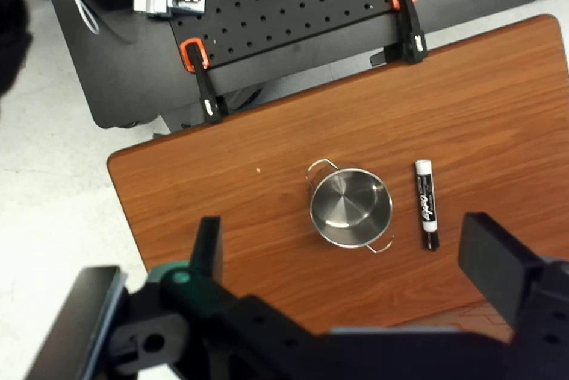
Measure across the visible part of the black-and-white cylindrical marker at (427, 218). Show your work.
Real size ≈ 12.4 cm
Opposite edges: (422, 160), (431, 250)
Apparent size = √((431 - 422)² + (250 - 160)²) = 90 px
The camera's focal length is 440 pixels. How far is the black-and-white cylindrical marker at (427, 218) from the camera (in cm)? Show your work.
Depth = focal length × real size / apparent size = 440 × 12.4 / 90 = 60.6 cm
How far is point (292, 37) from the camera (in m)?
0.590
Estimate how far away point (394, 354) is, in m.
0.083
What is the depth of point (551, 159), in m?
0.579
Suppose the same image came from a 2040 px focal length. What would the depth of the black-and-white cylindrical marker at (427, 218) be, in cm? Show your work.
Depth = focal length × real size / apparent size = 2040 × 12.4 / 90 = 281.1 cm
